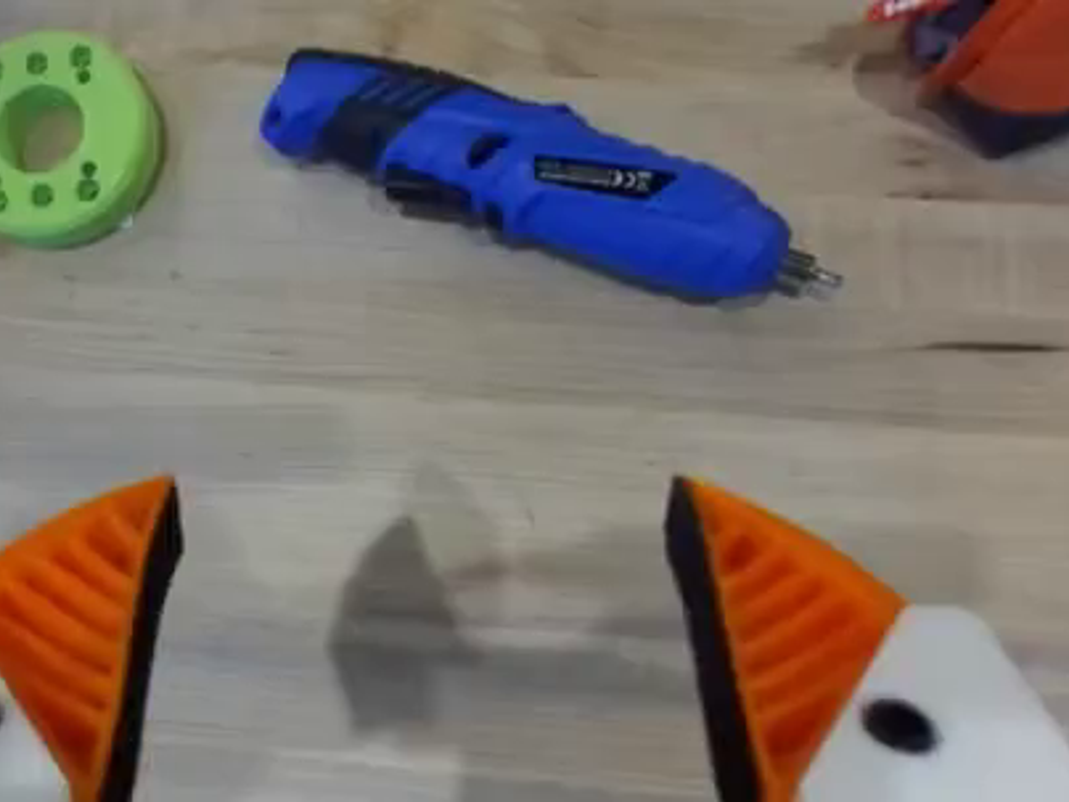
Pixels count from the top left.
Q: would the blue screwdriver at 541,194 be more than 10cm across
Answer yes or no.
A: No.
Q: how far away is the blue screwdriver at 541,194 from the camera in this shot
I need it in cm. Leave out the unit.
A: 35.5
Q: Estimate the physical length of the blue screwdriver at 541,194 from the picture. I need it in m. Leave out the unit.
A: 0.219
